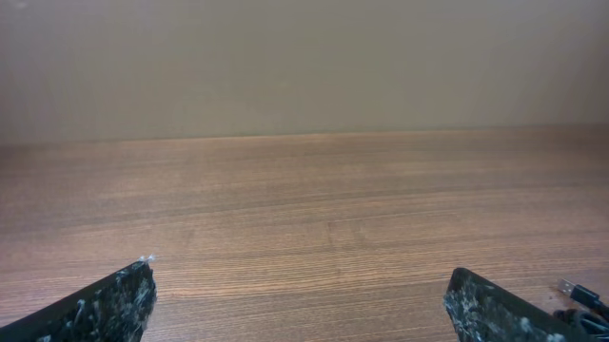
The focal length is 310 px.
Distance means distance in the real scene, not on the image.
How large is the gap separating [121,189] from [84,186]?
61 millimetres

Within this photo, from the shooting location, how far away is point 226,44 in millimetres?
536

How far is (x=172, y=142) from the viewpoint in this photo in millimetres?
595

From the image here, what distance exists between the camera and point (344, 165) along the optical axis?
0.517 meters

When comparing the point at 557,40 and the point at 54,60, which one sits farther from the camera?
the point at 557,40

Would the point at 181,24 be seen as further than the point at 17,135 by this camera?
No

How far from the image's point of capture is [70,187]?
1.491ft

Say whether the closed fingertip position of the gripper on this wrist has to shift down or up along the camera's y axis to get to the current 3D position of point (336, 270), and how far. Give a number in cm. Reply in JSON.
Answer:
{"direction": "down", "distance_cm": 7.0}

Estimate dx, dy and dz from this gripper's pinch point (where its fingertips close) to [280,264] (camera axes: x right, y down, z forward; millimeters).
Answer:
(-26, 65, 234)

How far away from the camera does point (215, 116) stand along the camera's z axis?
599 mm

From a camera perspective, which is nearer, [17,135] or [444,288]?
[444,288]

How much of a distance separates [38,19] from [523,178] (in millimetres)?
813

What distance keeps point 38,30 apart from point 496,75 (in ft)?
2.710

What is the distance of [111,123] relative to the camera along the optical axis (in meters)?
0.582

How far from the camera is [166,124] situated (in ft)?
1.956

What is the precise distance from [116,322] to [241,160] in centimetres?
46.1

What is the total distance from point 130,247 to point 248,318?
172 millimetres

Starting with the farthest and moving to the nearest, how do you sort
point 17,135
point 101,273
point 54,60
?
point 17,135 > point 54,60 > point 101,273

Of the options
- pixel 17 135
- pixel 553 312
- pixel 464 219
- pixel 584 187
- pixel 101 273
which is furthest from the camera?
pixel 17 135

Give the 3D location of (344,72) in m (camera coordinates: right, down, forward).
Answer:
(0.075, -0.188, 0.583)

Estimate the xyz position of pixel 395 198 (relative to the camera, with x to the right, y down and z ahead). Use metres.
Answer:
(0.128, 0.037, 0.438)

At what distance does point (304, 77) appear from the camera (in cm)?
58.0

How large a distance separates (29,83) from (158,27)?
0.826 feet

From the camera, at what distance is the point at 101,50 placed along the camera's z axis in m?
0.518

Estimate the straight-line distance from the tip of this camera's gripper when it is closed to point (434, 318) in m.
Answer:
0.236

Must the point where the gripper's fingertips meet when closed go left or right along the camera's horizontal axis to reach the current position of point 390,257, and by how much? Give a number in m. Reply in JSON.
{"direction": "right", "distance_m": 0.095}

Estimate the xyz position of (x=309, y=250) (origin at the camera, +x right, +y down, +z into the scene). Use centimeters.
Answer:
(0.5, 8.8, 34.8)
